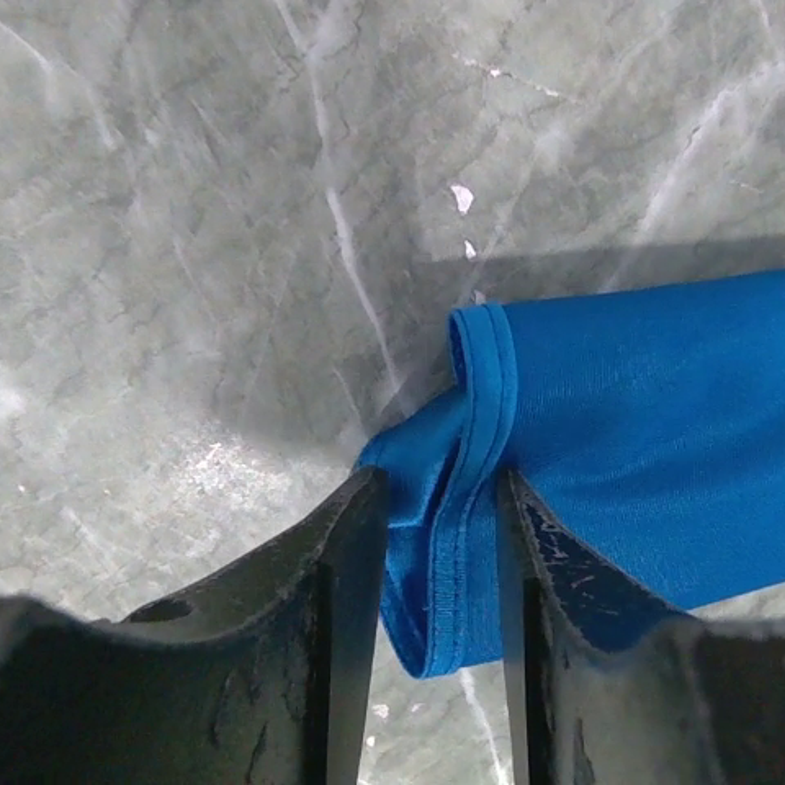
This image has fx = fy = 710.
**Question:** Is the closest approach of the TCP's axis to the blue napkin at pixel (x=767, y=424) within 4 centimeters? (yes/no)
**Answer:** No.

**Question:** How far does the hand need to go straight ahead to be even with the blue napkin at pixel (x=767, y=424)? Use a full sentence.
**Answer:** Only counting the approach direction, the blue napkin at pixel (x=767, y=424) is forward of the fingertip plane by 1.2 centimeters.

